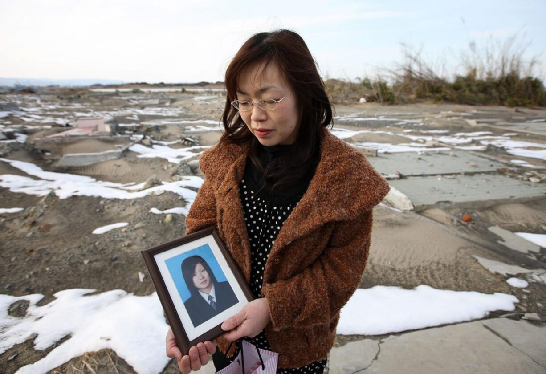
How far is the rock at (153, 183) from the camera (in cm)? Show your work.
Opposite edges: (143, 186), (161, 181)
Physical size ≈ 31.0 cm
Apparent size = √((161 - 143)² + (186 - 181)²) = 19 px
Focal length ≈ 290 px
Distance from the camera = focal length × physical size / apparent size = 290 × 31.0 / 19 = 473.2 cm
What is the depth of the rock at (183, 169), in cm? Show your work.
Opposite edges: (171, 173), (193, 173)
Physical size ≈ 40.3 cm
Apparent size = 193 - 171 = 22 px
Distance from the camera = focal length × physical size / apparent size = 290 × 40.3 / 22 = 531.2 cm
